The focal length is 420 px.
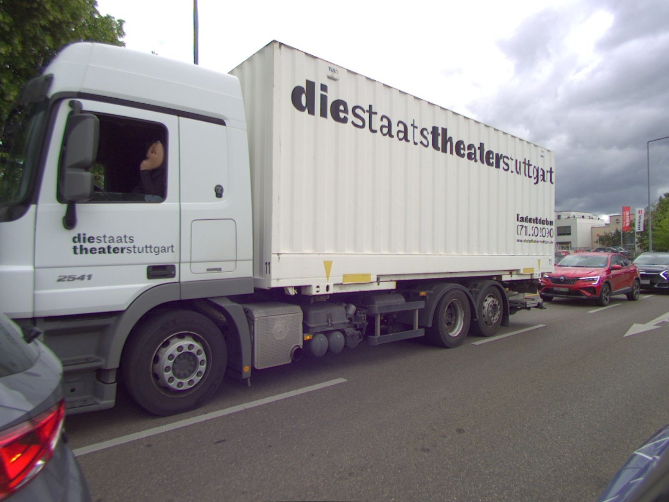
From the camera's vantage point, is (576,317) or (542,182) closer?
(542,182)

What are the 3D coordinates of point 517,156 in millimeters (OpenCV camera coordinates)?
(3503, -1756, 8167)

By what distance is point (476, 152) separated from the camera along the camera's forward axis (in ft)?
23.4

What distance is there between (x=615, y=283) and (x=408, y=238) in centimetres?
1006

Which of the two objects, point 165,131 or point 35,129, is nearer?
point 35,129

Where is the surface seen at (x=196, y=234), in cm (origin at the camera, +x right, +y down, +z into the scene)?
(-131, -15, 388)

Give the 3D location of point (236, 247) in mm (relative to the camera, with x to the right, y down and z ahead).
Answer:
(-1001, -32, 4149)

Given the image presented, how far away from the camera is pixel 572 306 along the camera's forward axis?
11922 mm

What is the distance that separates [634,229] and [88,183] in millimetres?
98967

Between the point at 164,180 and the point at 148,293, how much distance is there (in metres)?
1.00

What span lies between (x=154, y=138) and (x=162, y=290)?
1359 millimetres

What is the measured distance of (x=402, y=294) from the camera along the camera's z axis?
627 centimetres

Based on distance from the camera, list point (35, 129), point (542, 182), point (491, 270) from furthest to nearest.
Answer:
point (542, 182) > point (491, 270) > point (35, 129)

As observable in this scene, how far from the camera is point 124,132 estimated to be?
5.17 m

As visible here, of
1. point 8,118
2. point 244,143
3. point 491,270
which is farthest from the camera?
point 491,270

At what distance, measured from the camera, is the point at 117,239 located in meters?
3.38

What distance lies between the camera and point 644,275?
54.8 feet

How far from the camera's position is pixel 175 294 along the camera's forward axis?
3694 millimetres

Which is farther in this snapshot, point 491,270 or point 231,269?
point 491,270

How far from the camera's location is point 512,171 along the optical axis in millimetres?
7942

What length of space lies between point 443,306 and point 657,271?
47.9ft

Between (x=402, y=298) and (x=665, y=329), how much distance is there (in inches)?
236

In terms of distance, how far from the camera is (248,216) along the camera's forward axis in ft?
15.2
